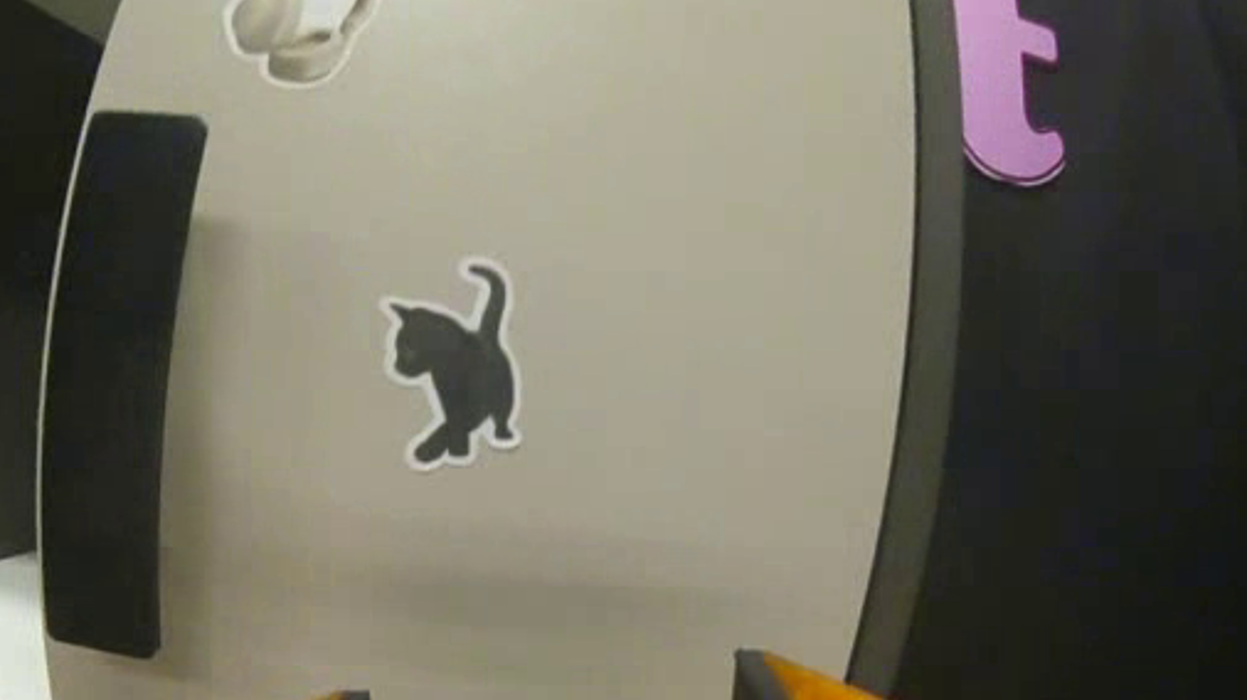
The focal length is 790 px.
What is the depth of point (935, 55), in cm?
21.3
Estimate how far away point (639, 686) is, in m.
0.198
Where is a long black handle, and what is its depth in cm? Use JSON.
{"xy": [139, 149], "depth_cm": 15.8}
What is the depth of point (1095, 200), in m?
0.689
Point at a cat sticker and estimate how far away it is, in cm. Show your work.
Location: (444, 351)
Edge pixels: (388, 369), (510, 359)
Apparent size = sqrt((510 - 388)^2 + (369 - 359)^2) = 122 px
True size ≈ 3.1 cm
Distance from the camera = focal length * true size / apparent size = 790 * 3.1 / 122 = 20.1 cm
